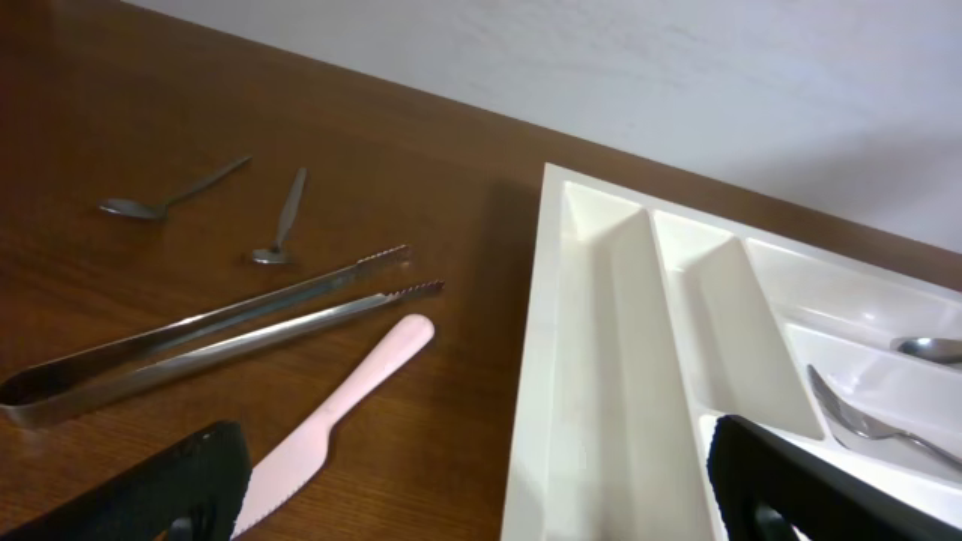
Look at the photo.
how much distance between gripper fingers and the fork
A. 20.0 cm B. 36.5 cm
B. 36.5 cm
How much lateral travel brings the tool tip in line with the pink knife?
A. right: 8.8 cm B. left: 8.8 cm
B. left: 8.8 cm
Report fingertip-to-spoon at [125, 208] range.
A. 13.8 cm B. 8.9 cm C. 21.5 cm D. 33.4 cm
D. 33.4 cm
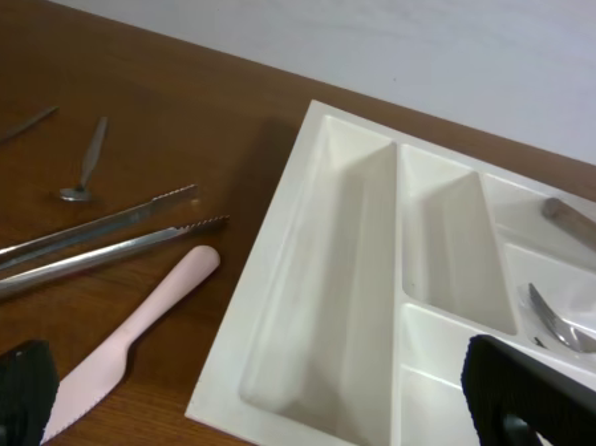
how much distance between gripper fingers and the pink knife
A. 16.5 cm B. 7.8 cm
A. 16.5 cm
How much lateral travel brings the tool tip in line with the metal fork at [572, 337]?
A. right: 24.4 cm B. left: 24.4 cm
A. right: 24.4 cm
